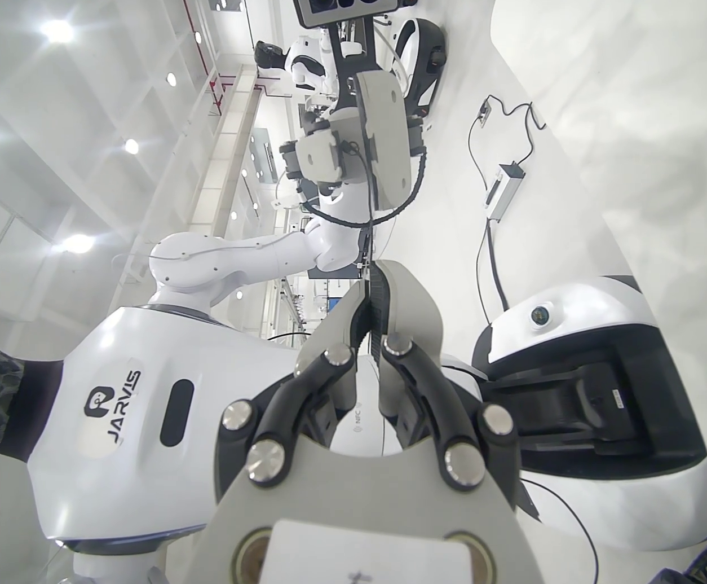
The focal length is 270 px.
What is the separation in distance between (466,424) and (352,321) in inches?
1.98

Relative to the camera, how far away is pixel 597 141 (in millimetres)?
218

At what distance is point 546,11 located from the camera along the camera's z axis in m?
0.251

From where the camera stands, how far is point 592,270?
849 millimetres

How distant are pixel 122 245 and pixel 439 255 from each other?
13.899ft

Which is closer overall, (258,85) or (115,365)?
(115,365)

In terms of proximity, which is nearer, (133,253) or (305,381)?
(305,381)

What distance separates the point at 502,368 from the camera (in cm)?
82.7

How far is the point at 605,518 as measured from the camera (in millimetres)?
535

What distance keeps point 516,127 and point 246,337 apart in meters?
1.485

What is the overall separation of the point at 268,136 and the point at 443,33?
484.9cm

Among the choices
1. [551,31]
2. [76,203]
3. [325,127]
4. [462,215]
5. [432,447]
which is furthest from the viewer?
[76,203]

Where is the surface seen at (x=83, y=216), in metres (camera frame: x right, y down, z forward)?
(-3.352, -0.927, 3.068)

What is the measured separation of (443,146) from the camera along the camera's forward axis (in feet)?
6.584

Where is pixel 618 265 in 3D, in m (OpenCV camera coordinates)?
(0.801, -0.078, 0.763)

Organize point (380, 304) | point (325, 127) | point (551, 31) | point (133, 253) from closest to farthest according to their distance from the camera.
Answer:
point (380, 304), point (325, 127), point (551, 31), point (133, 253)

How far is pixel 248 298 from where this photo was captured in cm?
536.2

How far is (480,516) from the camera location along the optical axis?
0.052 m

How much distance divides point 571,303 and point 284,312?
5515 millimetres

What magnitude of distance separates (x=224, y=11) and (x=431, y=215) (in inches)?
248.57

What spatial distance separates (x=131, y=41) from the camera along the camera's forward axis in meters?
3.253

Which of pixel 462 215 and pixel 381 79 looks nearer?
pixel 381 79

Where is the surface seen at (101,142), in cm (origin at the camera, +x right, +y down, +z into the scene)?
(-328.2, -192.8, 313.3)
